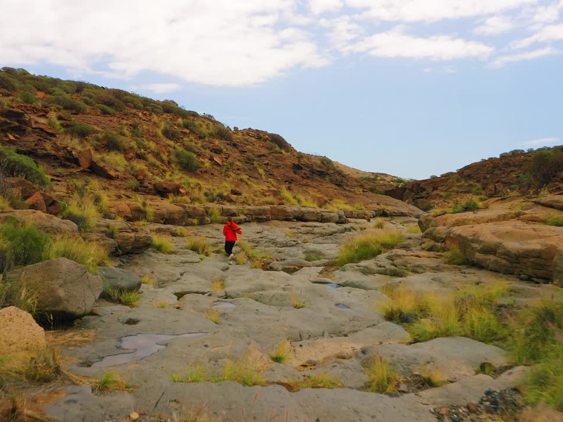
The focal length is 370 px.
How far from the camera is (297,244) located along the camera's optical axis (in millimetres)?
14273

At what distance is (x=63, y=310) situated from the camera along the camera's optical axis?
4.39m

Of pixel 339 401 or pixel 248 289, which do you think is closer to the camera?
pixel 339 401

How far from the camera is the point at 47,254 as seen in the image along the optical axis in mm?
5946

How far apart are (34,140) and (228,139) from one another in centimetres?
1577

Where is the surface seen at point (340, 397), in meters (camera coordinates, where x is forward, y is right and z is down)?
(3.14, 0.50, 1.57)

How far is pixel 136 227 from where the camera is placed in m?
12.2

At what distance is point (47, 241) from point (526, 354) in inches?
274

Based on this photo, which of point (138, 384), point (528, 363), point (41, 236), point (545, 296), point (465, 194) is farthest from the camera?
point (465, 194)

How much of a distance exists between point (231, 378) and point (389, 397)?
138cm

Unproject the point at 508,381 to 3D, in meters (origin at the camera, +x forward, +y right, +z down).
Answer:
(3.29, 1.98, 1.49)

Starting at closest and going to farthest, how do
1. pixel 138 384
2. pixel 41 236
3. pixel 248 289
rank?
pixel 138 384, pixel 41 236, pixel 248 289

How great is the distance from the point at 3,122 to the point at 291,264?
14615 mm

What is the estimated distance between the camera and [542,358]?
3421 mm

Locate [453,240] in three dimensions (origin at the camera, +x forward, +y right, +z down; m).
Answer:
(9.01, 4.14, 0.71)

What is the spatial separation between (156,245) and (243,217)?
289 inches

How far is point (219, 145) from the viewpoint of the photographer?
27740 millimetres

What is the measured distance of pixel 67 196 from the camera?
1248cm

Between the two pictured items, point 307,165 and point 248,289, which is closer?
point 248,289

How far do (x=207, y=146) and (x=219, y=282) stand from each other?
65.9 ft

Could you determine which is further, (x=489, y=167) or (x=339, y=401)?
(x=489, y=167)

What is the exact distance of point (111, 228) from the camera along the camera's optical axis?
9.62 metres

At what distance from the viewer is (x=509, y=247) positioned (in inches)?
282
